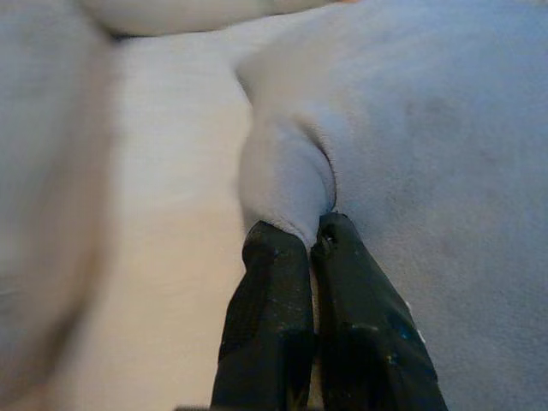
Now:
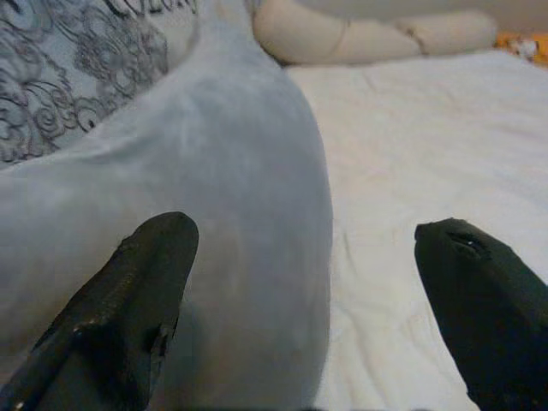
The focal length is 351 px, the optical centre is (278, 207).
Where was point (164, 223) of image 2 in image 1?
on the gripper
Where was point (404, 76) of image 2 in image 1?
[258, 44]
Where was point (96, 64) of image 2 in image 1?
out of view
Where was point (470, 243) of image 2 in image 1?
on the gripper
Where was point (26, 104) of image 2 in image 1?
out of view
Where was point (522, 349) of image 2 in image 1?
on the gripper
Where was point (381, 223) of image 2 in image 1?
hidden
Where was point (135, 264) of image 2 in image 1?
on the gripper
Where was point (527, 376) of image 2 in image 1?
on the gripper
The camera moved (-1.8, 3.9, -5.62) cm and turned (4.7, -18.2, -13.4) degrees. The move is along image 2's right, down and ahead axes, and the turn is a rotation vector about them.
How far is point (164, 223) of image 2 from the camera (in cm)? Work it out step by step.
In image 1: it moves with the camera, so can't triangulate
Depth ≈ 8.9 cm
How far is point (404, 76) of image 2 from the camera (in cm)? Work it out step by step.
In image 1: (258, 44)
Lens distortion: small
With the camera's turn undone = (258, 44) rotated by (-4.7, 18.2, 13.4) degrees = (406, 84)
Disparity in y = 84 - 76 = 8 px, too small to triangulate
Depth ≈ 92.2 cm
